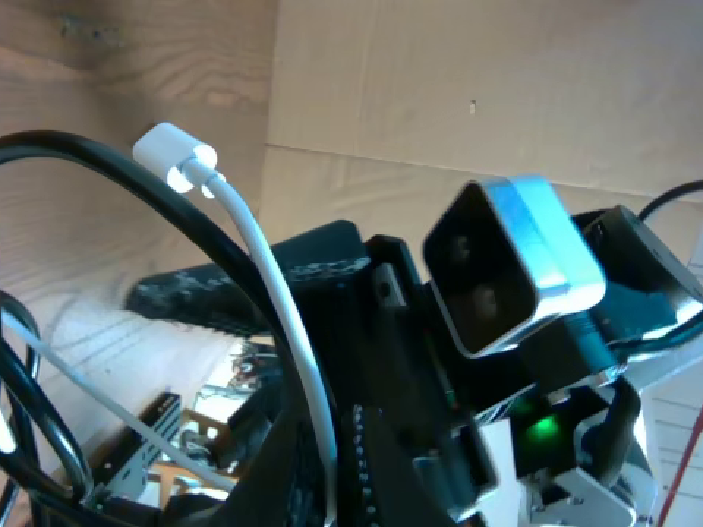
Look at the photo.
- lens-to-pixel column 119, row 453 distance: 52.5 cm.
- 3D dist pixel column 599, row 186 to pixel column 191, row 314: 84.9 cm.
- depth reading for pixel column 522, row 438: 24.8 cm.
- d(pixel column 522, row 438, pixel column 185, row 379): 58.6 cm.
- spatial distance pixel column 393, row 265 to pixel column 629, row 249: 9.2 cm.
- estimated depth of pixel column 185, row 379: 71.5 cm.
